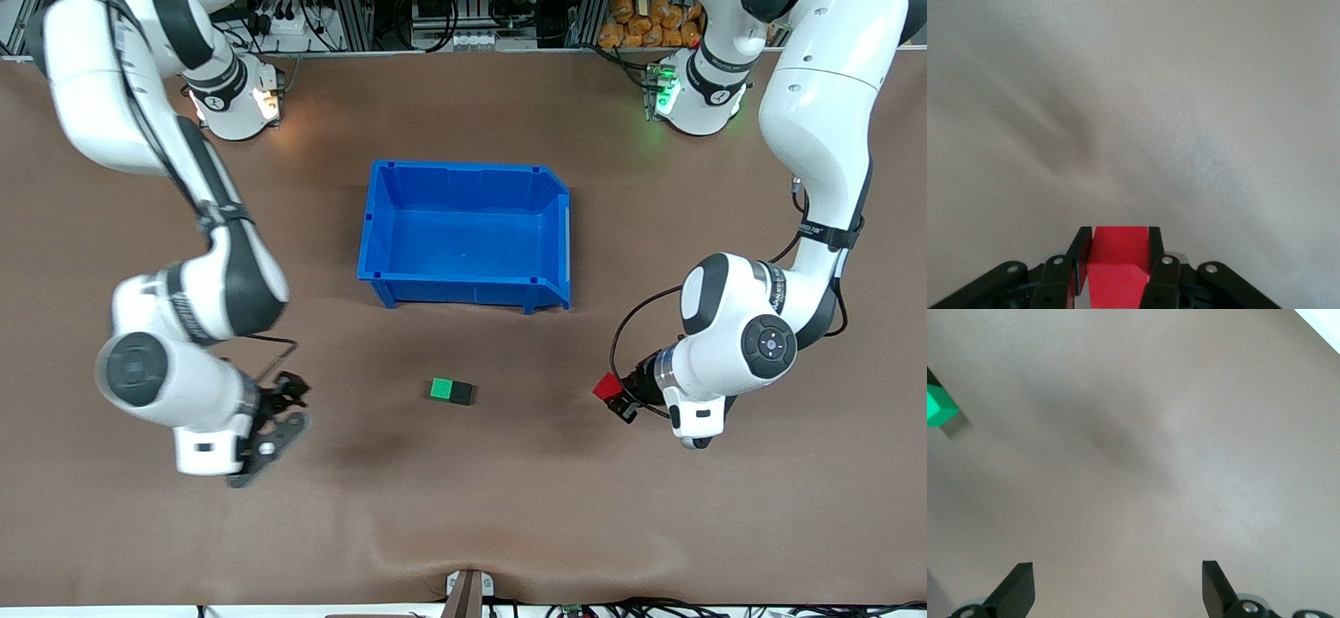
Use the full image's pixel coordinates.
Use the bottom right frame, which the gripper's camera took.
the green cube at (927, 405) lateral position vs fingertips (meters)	left by 0.218
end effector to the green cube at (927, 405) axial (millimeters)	163
